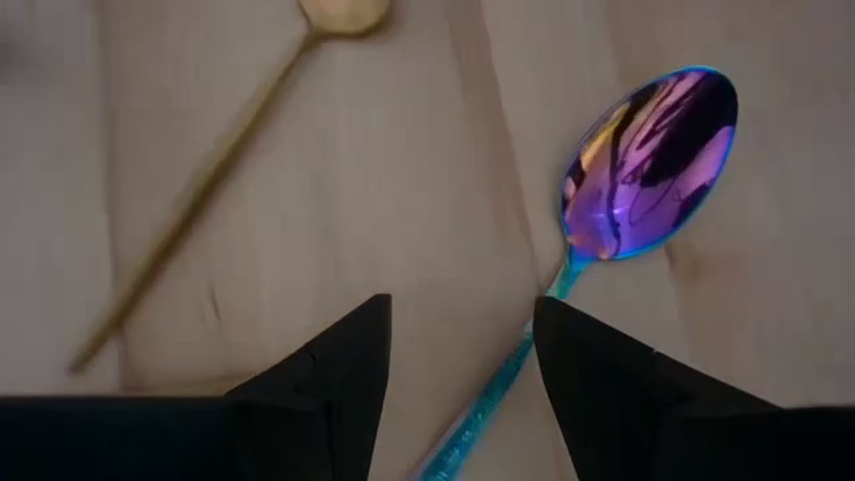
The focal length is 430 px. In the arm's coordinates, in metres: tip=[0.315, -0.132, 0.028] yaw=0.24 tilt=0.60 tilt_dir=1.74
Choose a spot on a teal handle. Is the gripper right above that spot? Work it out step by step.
Teal handle: at (497, 392)
Where the gripper would land: (455, 328)
Offset right in the image ~ 0.014 m
Offset up in the image ~ -0.021 m
Image right, in the arm's axes = (cos(yaw), sin(yaw)) = (cos(0.24), sin(0.24)) = (0.971, 0.238)
Image up, in the arm's axes = (-sin(yaw), cos(yaw)) = (-0.238, 0.971)
Move = offset right * image right + offset up * image up = 0.014 * (0.971, 0.238) + (-0.021) * (-0.238, 0.971) = (0.019, -0.017) m
Goal = tip + move = (0.315, -0.132) + (0.019, -0.017) = (0.334, -0.149) m
Length of the move = sqrt(0.019**2 + (-0.017)**2) = 0.025 m
Lined up (within 0.02 m)? 0.025 >= 0.02, so no
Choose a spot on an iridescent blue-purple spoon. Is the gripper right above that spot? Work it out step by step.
Iridescent blue-purple spoon: at (653, 161)
Where the gripper would land: (455, 328)
Offset right in the image ~ 0.060 m
Offset up in the image ~ 0.049 m
Image right, in the arm's axes = (cos(yaw), sin(yaw)) = (cos(0.24), sin(0.24)) = (0.971, 0.238)
Image up, in the arm's axes = (-sin(yaw), cos(yaw)) = (-0.238, 0.971)
Move = offset right * image right + offset up * image up = 0.060 * (0.971, 0.238) + 0.049 * (-0.238, 0.971) = (0.047, 0.062) m
Goal = tip + move = (0.315, -0.132) + (0.047, 0.062) = (0.362, -0.070) m
Length of the move = sqrt(0.047**2 + 0.062**2) = 0.078 m
Lined up (within 0.02 m)? 0.078 >= 0.02, so no
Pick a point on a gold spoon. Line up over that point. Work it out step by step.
Gold spoon: at (222, 165)
Where the gripper would land: (455, 328)
Offset right in the image ~ -0.081 m
Offset up in the image ~ 0.056 m
Image right, in the arm's axes = (cos(yaw), sin(yaw)) = (cos(0.24), sin(0.24)) = (0.971, 0.238)
Image up, in the arm's axes = (-sin(yaw), cos(yaw)) = (-0.238, 0.971)
Move = offset right * image right + offset up * image up = -0.081 * (0.971, 0.238) + 0.056 * (-0.238, 0.971) = (-0.092, 0.035) m
Goal = tip + move = (0.315, -0.132) + (-0.092, 0.035) = (0.223, -0.097) m
Length of the move = sqrt((-0.092)**2 + 0.035**2) = 0.098 m
Lined up before moving (within 0.02 m)? 0.098 >= 0.02, so no
